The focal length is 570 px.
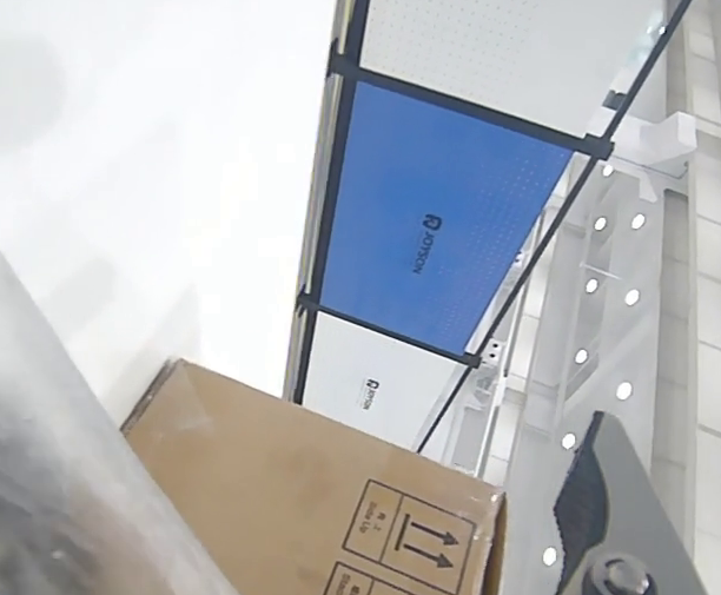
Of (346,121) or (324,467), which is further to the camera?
(346,121)

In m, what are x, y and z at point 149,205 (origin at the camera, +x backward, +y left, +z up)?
(-0.196, 0.073, 0.032)

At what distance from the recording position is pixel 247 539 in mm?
195

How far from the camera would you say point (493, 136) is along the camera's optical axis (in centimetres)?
238.4

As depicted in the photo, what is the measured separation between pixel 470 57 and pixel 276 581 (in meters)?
2.29

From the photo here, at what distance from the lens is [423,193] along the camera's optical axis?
265.5 centimetres

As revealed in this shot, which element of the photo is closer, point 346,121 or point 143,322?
point 143,322

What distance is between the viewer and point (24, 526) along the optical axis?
3.14 inches

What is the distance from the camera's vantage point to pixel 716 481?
5710mm

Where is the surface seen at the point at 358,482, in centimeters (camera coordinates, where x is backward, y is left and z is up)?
(-21.8, 0.0, -7.3)

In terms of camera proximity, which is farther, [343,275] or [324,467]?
[343,275]

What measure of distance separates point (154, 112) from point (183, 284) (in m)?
0.08

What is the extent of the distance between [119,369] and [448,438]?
7.13 metres

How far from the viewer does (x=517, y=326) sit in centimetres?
771.6

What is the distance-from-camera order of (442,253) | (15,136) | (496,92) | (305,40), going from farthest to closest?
(442,253) > (496,92) > (305,40) > (15,136)

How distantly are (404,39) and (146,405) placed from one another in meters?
2.28

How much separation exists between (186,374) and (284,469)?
61 mm

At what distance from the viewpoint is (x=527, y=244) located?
106.73 inches

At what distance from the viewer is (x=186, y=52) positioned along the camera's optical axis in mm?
190

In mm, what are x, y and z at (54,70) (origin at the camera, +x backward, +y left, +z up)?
(-134, 72, 54)

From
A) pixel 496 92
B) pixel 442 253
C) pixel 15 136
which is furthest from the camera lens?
pixel 442 253

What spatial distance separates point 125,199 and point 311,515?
13.0 cm

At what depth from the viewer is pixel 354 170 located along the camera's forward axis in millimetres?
2693
